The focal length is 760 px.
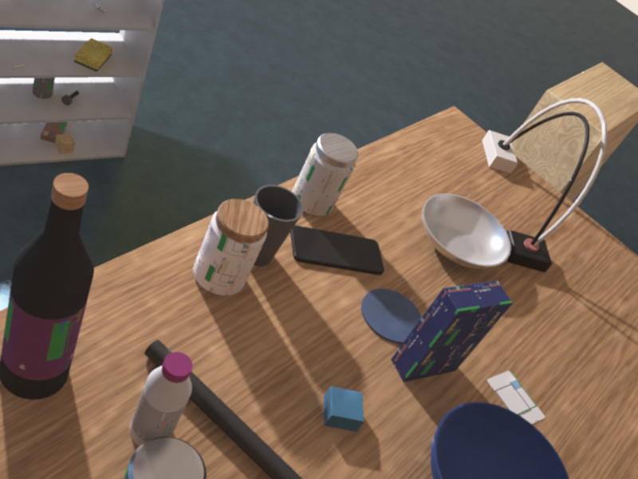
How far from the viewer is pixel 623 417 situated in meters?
1.186

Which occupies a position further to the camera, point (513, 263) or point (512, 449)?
point (513, 263)

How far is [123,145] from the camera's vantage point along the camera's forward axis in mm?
2267

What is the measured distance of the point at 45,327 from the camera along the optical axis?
766 millimetres

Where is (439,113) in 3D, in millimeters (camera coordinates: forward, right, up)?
(1622, 257, 267)

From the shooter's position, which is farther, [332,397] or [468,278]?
[468,278]

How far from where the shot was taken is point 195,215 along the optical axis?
2231mm

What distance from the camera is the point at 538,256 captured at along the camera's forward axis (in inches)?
53.13

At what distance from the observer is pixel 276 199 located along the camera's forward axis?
3.628ft

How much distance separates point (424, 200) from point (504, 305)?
413mm

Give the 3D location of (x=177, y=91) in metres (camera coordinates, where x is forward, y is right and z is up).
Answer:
(2.605, -0.483, 0.505)

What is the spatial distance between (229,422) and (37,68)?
4.507ft

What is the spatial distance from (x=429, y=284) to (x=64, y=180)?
69.6cm

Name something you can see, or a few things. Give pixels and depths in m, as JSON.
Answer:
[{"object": "card", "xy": [515, 397], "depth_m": 1.131}, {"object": "jar", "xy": [325, 173], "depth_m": 1.181}, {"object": "bottle", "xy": [48, 298], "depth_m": 0.735}, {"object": "block", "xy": [343, 409], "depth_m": 0.970}]

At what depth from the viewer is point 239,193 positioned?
7.757 feet

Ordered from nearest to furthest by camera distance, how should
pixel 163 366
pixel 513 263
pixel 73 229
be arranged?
pixel 73 229 < pixel 163 366 < pixel 513 263

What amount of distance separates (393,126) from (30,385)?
2.279 metres

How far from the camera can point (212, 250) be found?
100.6 cm
